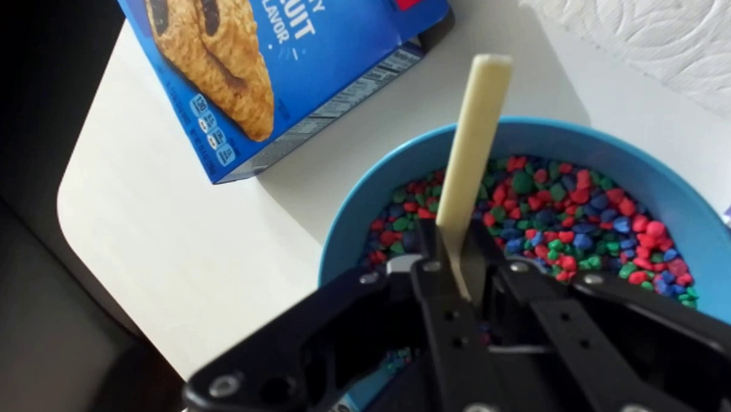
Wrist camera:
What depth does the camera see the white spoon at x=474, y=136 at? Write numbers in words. one hundred thirty-six millimetres
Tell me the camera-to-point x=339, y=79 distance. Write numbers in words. two hundred twenty-three millimetres
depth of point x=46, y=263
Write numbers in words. eight hundred seventy-three millimetres
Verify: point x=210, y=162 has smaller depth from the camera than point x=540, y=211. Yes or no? no
